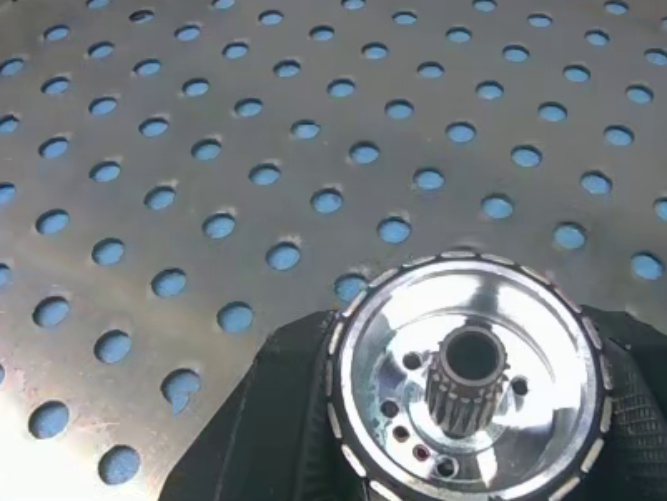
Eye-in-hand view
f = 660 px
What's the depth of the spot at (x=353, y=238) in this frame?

0.138 m.

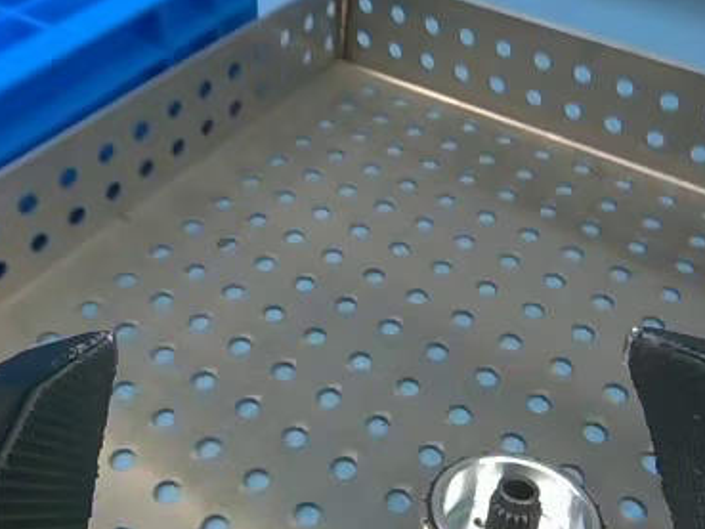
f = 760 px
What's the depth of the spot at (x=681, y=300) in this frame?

0.264 m.

